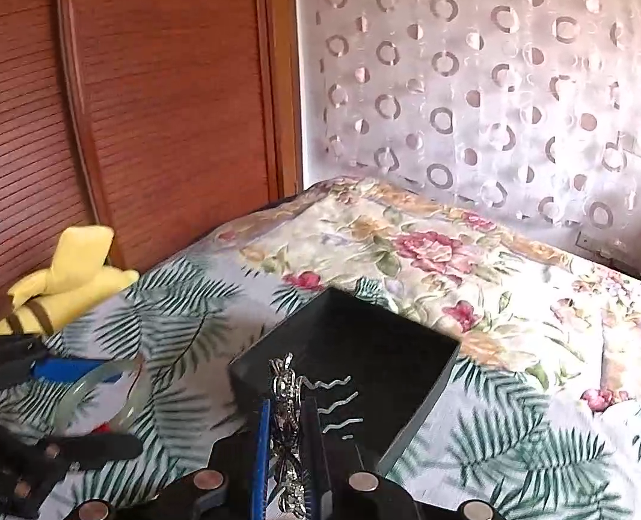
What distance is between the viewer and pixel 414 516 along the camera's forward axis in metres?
0.062

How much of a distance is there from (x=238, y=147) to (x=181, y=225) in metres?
0.341

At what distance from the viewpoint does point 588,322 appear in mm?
808

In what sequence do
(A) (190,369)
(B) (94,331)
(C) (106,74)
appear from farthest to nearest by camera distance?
(C) (106,74), (B) (94,331), (A) (190,369)

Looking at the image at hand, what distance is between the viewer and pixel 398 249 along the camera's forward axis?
1.101 meters

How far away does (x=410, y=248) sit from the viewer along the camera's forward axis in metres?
1.104

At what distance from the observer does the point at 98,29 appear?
26.32 inches

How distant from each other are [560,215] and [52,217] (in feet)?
7.079

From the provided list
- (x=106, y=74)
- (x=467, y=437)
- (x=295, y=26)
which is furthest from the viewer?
(x=295, y=26)

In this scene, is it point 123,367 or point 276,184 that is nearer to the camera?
point 123,367

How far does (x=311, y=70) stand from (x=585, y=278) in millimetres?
1886

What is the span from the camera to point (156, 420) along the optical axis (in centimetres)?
26.5

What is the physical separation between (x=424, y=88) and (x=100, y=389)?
2020 millimetres

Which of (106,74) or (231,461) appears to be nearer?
(231,461)

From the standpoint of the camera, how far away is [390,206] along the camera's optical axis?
52.99 inches

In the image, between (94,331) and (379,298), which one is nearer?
(94,331)

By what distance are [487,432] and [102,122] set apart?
0.991 m

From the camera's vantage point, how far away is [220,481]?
70 millimetres

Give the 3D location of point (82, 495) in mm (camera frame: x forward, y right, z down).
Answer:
(194, -179, 173)

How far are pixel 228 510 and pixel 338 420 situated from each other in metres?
0.210

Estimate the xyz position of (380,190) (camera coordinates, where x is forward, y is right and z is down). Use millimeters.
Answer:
(1436, 239, -279)

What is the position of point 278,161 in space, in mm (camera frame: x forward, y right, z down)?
(1425, -158, -394)

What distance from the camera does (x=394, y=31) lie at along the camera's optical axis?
174.0 centimetres
